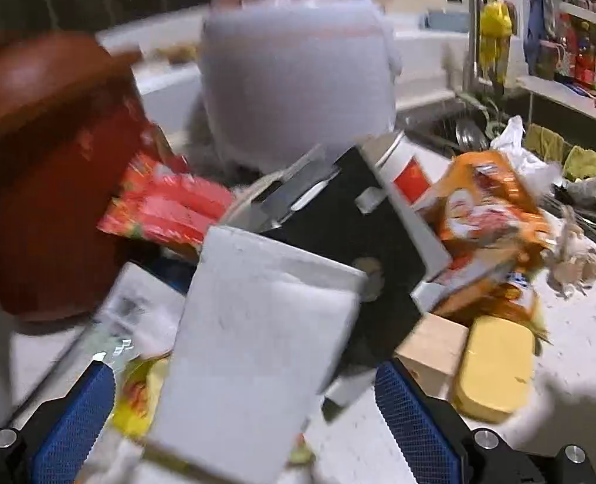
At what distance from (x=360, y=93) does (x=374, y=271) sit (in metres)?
0.201

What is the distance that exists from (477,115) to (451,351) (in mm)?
581

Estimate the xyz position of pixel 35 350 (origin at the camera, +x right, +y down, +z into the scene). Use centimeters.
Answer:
(-20.0, 8.1, 21.4)

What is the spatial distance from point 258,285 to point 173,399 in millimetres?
55

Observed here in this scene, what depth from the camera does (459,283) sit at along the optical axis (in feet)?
0.640

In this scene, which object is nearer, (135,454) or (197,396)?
(197,396)

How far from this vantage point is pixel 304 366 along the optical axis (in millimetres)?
120

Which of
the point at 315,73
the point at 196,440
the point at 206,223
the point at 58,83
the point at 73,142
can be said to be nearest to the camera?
the point at 196,440

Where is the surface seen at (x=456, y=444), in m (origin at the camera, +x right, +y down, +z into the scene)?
(0.039, 0.046, 0.070)

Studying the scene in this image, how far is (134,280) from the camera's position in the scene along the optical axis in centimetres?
18.4

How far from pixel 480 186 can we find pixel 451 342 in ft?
0.294

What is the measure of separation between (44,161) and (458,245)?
245 mm

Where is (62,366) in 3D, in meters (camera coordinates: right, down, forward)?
(-0.147, 0.077, 0.182)

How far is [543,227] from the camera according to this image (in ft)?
0.571

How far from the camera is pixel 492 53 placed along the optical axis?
632 mm

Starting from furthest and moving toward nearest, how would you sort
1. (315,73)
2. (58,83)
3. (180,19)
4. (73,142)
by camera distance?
(180,19), (315,73), (73,142), (58,83)

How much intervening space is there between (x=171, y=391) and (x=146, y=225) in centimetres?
10.9

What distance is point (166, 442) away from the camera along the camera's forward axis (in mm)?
120

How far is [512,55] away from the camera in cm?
83.9

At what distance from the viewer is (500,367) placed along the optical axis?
17.0 centimetres

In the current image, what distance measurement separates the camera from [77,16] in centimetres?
47.8

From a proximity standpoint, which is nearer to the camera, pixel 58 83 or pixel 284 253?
pixel 284 253

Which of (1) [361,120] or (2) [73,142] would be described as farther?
(1) [361,120]
